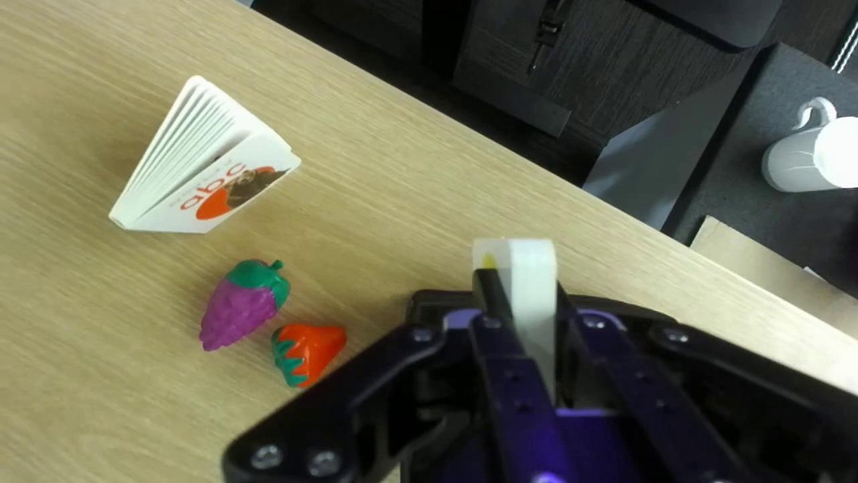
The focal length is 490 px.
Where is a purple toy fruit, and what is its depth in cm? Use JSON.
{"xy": [240, 306], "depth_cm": 32.1}
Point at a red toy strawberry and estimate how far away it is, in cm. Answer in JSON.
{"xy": [308, 353], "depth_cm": 32.7}
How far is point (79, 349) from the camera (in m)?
0.36
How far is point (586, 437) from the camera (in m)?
0.09
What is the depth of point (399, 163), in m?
0.37
